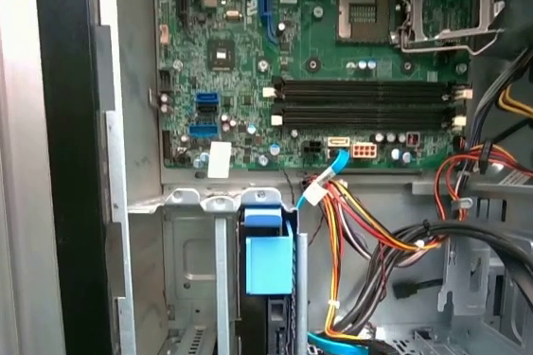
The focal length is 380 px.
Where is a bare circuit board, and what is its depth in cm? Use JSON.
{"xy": [293, 79], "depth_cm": 29.1}
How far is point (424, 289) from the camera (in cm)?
33.5
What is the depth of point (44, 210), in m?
0.32
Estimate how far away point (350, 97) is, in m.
0.29
